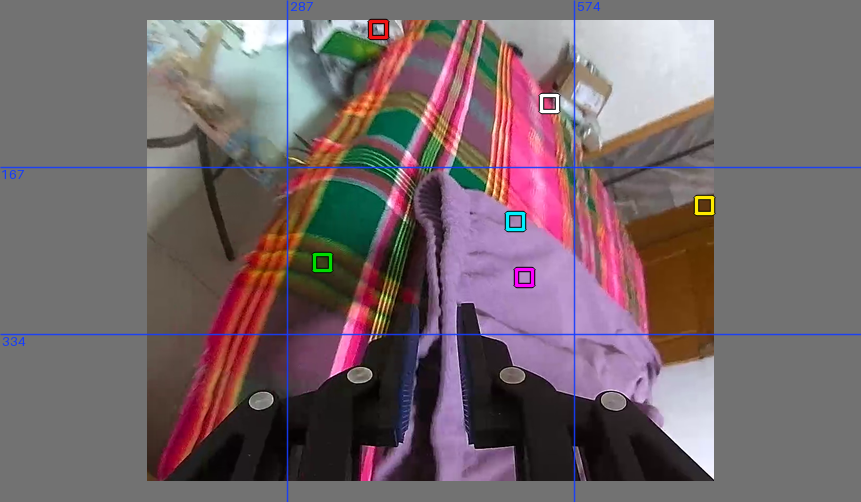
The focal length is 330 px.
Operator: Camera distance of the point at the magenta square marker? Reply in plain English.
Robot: 24.7 cm from the camera.
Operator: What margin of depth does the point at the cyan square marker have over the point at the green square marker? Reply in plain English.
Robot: The point at the cyan square marker is 10.2 cm farther back.
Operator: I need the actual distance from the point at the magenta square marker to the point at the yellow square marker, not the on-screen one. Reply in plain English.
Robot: roughly 208.4 cm
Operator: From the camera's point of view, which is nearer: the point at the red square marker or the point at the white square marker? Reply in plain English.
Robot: That's the point at the red square marker.
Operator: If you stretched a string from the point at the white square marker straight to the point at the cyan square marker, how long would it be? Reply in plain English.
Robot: Looks like 36.6 cm.
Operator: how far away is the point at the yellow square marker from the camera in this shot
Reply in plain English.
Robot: Roughly 150.0 cm.
